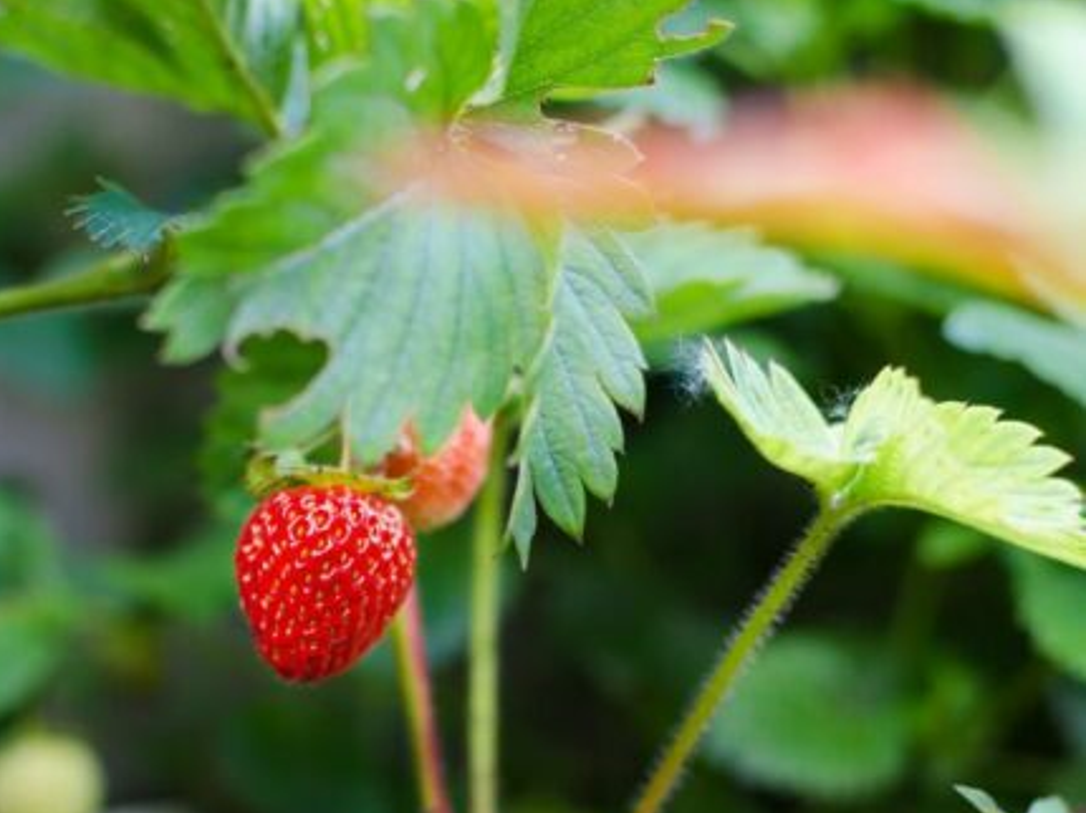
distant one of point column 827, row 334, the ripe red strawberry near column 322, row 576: Point column 827, row 334
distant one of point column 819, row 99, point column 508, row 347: Point column 819, row 99
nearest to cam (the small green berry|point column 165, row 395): The small green berry
